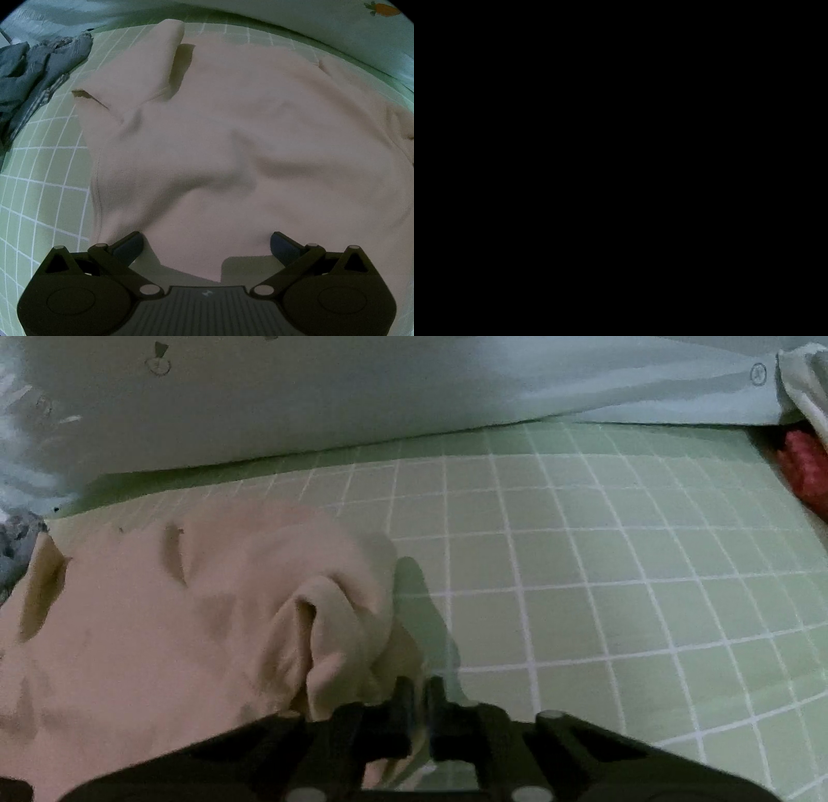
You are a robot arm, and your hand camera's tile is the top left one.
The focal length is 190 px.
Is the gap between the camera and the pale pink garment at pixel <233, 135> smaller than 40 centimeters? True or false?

true

